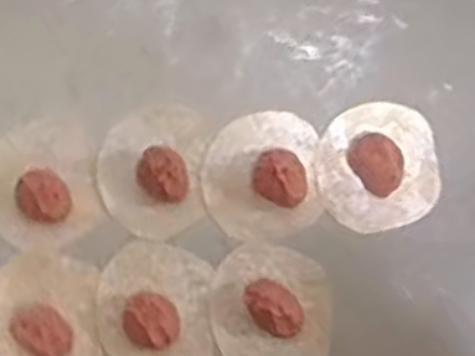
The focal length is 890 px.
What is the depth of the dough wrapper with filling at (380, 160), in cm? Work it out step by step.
Edges: (378, 101), (378, 233)
True size ≈ 8.5 cm
Size in the image = 233 - 101 = 132 px
Depth = focal length * true size / size in the image = 890 * 8.5 / 132 = 57.3 cm
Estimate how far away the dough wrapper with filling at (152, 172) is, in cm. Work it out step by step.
Edges: (153, 105), (153, 240)
True size ≈ 8.8 cm
Size in the image = 240 - 105 = 135 px
Depth = focal length * true size / size in the image = 890 * 8.8 / 135 = 58.0 cm
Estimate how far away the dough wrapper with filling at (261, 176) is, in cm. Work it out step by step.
Edges: (261, 111), (261, 239)
True size ≈ 8.3 cm
Size in the image = 239 - 111 = 128 px
Depth = focal length * true size / size in the image = 890 * 8.3 / 128 = 57.7 cm
